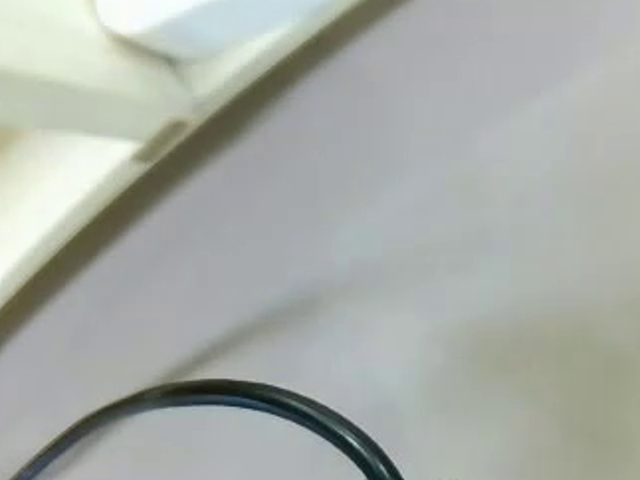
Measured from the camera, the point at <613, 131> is 0.252 metres away.
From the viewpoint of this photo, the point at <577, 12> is 0.255 metres away.
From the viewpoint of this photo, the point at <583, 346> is 0.258 metres away.
